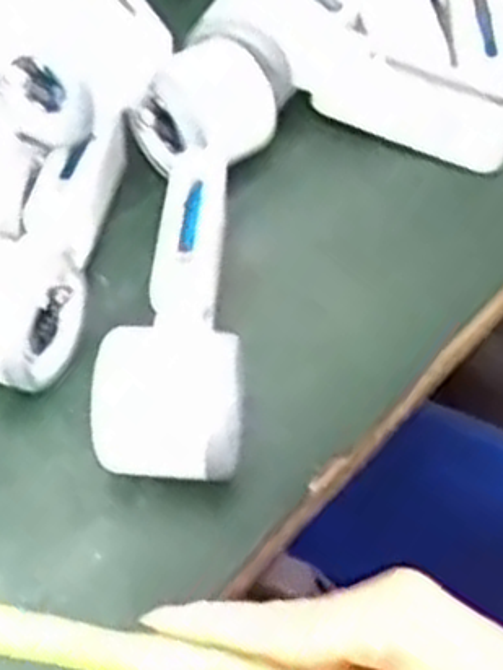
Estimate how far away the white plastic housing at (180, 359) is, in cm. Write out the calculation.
Opposite edges: (219, 36), (157, 477)
True size ≈ 19.7 cm
Size in pixels = √((219 − 157)² + (477 − 36)²) = 445 px
Focal length ≈ 1150 px
Depth = focal length × true size / size in pixels = 1150 × 19.7 / 445 = 50.9 cm
